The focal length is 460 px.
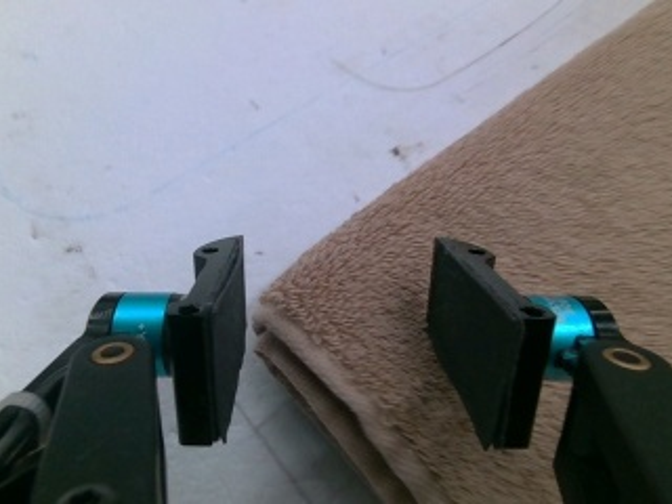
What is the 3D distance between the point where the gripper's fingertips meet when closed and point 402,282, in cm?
1.7

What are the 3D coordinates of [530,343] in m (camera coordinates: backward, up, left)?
(-0.073, -0.014, -0.030)

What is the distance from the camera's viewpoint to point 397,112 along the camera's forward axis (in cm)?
18.1

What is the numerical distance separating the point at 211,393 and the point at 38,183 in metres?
0.116

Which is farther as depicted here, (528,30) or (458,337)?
(528,30)

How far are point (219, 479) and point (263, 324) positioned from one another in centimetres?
4.2

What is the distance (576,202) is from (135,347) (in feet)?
0.456

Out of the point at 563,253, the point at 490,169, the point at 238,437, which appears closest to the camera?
the point at 238,437

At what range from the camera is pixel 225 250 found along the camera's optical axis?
0.090 m

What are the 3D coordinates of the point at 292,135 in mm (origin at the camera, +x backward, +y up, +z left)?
(-167, 43, 16)

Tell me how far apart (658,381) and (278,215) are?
4.23 inches

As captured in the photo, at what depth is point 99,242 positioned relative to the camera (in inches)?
5.28

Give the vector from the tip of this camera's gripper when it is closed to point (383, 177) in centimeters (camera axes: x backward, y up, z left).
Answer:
(-4.9, 3.2, -1.7)

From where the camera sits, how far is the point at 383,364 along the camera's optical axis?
0.098 meters

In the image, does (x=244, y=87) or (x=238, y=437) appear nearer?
(x=238, y=437)

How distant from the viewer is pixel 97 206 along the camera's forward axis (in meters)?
0.141

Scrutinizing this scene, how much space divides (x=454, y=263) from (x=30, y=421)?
77 mm

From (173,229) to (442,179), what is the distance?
0.087m

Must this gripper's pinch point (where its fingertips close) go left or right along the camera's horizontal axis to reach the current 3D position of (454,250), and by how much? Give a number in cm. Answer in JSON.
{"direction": "right", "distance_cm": 2.5}

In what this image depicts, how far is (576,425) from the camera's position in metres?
0.070

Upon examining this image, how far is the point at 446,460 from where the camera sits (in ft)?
0.297

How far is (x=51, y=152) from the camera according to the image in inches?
5.89

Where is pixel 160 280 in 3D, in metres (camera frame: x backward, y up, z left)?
(-0.131, -0.008, 0.052)

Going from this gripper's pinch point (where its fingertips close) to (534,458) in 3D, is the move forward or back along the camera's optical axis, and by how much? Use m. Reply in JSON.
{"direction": "back", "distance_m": 0.019}

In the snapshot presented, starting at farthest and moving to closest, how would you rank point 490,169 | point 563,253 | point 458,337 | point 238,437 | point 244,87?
point 244,87 → point 490,169 → point 563,253 → point 238,437 → point 458,337

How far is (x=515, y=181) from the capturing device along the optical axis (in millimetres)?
153
